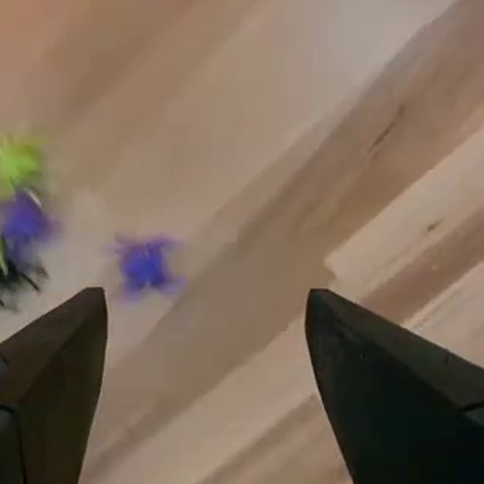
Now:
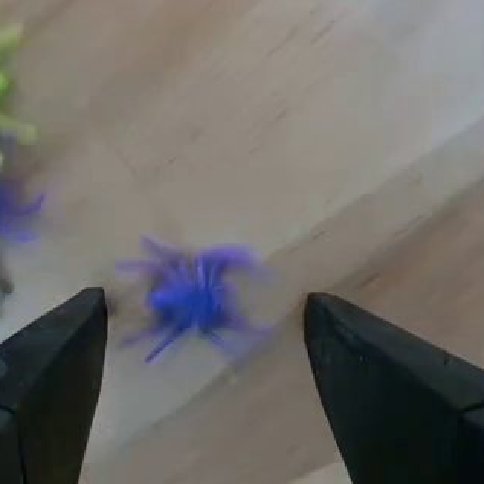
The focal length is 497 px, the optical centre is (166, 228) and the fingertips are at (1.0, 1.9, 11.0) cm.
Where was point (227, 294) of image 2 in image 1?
[164, 262]
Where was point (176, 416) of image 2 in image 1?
[146, 342]
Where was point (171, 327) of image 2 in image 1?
[136, 285]
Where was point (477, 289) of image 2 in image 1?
[298, 246]
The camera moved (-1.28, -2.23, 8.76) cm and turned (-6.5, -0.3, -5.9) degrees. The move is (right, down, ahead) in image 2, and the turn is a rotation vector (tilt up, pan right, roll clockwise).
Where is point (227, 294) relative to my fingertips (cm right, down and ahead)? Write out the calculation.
Same point in image 1: (164, 262)
Lens distortion: small
Without the rotation = (164, 262) rotated by (6.5, 0.3, 5.9) degrees = (166, 205)
Disparity in y = 205 - 294 = -89 px
Pixels from centre = 205 - 228 = -23 px
Depth = (focal length × move down - pixels from centre × move ahead) / disparity = (497 × (-2.23) - (-23) × 8.76) / (-89) = (-1108.31 - (-201.48)) / (-89) = -906.83 / (-89) = 10.2 cm
Right of the camera = (x - centre x) × depth / focal length = (227 - 166) × 10.2 / 497 = 1.3 cm
Down from the camera = (y - centre y) × depth / focal length = (294 - 228) × 10.2 / 497 = 1.4 cm
Offset = (right, down, depth) - fingertips = (1.3, 1.4, 10.2) - (1.0, 1.9, 11.0) = (0.3, -0.5, -0.8) cm
If I closed now, would that point be between the fingertips? yes
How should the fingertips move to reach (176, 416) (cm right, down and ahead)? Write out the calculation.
Same point in image 1: (146, 342)
Lens distortion: small
Without the rotation = (146, 342) rotated by (6.5, 0.3, 5.9) degrees = (140, 282)
Disparity in y = 282 - 416 = -134 px
Pixels from centre = 282 - 228 = 54 px
Depth = (focal length × move down - pixels from centre × move ahead) / disparity = (497 × (-2.23) - 54 × 8.76) / (-134) = (-1108.31 - 473.04) / (-134) = -1581.35 / (-134) = 11.8 cm
Right of the camera = (x - centre x) × depth / focal length = (176 - 166) × 11.8 / 497 = 0.2 cm
Down from the camera = (y - centre y) × depth / focal length = (416 - 228) × 11.8 / 497 = 4.5 cm
Offset = (right, down, depth) - fingertips = (0.2, 4.5, 11.8) - (1.0, 1.9, 11.0) = (-0.8, 2.6, 0.8) cm
If I closed now, would that point be between the fingertips? no
